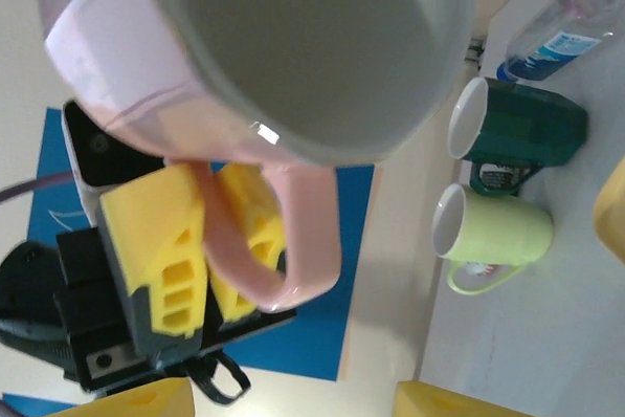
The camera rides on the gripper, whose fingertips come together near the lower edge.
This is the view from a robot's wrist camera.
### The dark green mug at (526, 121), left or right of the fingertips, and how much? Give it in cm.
22.3 centimetres right

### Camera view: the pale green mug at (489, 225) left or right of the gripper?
right

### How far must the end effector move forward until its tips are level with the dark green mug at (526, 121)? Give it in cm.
approximately 33.7 centimetres

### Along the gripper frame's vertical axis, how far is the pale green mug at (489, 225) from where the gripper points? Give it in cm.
9.1 centimetres down

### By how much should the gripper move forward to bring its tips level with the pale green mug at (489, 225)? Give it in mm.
approximately 315 millimetres

